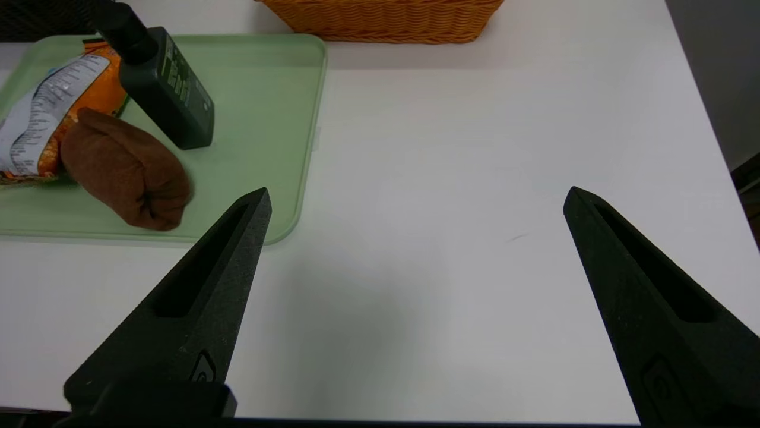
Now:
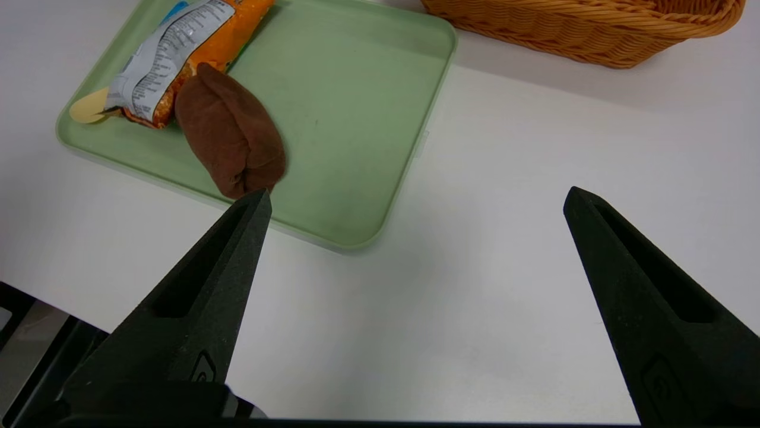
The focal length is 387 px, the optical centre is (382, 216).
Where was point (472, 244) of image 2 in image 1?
[381, 209]
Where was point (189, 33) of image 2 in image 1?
[64, 87]
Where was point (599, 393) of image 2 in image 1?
[524, 301]
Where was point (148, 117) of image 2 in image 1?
[33, 171]
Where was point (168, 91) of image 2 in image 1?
[51, 142]
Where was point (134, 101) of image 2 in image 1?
[14, 159]
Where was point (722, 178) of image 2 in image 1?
[567, 104]
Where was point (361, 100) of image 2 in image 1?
[252, 115]
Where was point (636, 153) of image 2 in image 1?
[497, 102]
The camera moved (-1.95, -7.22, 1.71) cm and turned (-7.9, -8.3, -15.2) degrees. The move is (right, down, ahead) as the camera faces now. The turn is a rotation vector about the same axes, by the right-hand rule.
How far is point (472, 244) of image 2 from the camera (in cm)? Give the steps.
Same point in image 1: (381, 209)
Lens distortion: small
With the camera's turn undone = (381, 209) rotated by (7.9, 8.3, 15.2) degrees = (446, 163)
Disparity in y = 163 - 244 = -81 px
Pixels from centre = 163 - 216 = -53 px
Depth = (focal length * move down - pixels from centre * move ahead) / disparity = (387 * (-7.22) - (-53) * 1.71) / (-81) = (-2794.14 - (-90.63)) / (-81) = -2703.51 / (-81) = 33.4 cm
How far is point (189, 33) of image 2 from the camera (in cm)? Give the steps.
Same point in image 1: (64, 87)
Lens distortion: small
With the camera's turn undone = (64, 87) rotated by (7.9, 8.3, 15.2) degrees = (179, -31)
Disparity in y = -31 - 33 = -64 px
Pixels from centre = -31 - 216 = -247 px
Depth = (focal length * move down - pixels from centre * move ahead) / disparity = (387 * (-7.22) - (-247) * 1.71) / (-64) = (-2794.14 - (-422.37)) / (-64) = -2371.77 / (-64) = 37.1 cm
